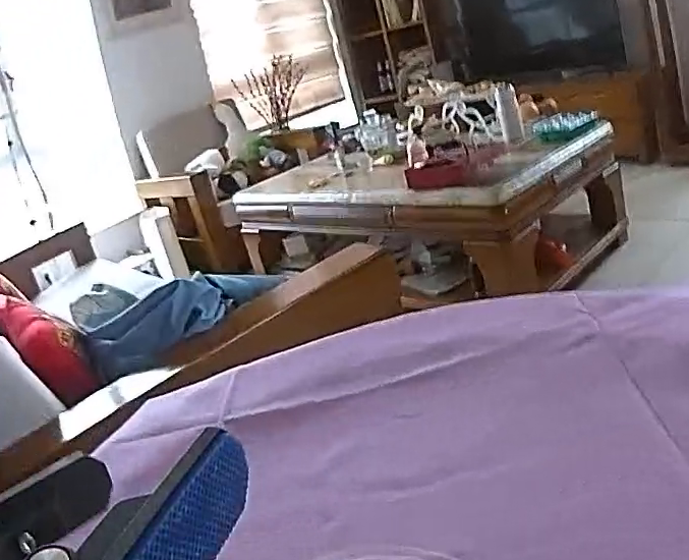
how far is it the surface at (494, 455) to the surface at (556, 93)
3.2 metres.
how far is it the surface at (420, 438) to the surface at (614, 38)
3.3 metres.
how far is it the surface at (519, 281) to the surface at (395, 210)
0.4 metres.
